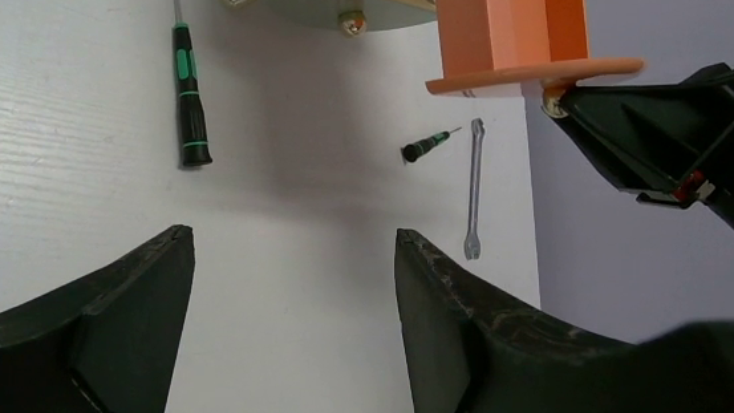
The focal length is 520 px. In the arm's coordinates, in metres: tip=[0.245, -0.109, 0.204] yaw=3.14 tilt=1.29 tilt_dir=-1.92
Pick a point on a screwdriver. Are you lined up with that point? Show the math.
Screwdriver: at (193, 121)
Spot straight below the gripper: (28, 268)
Error right in the image ≈ 0.085 m
Error up in the image ≈ 0.101 m
Image right, in the arm's axes = (cos(yaw), sin(yaw)) = (cos(3.14), sin(3.14)) = (-1.000, 0.002)
Image up, in the arm's axes = (-sin(yaw), cos(yaw)) = (-0.002, -1.000)
Move = error right × image right + error up × image up = 0.085 × (-1.000, 0.002) + 0.101 × (-0.002, -1.000) = (-0.085, -0.101) m
Target = tip + move = (0.245, -0.109) + (-0.085, -0.101) = (0.160, -0.210) m
Distance to move = √((-0.085)² + (-0.101)²) = 0.132 m
Lined up (within 0.02 m)? 0.132 ≥ 0.02, so no
